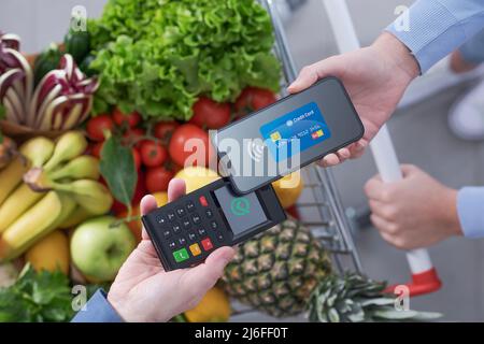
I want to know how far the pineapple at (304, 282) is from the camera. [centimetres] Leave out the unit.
124.5
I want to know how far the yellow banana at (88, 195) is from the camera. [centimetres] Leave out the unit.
121.9
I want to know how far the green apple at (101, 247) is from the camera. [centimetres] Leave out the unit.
121.3
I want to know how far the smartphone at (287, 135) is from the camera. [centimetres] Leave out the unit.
96.8
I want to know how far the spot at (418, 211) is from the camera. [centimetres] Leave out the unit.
134.8
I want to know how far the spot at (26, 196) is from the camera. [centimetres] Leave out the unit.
121.5
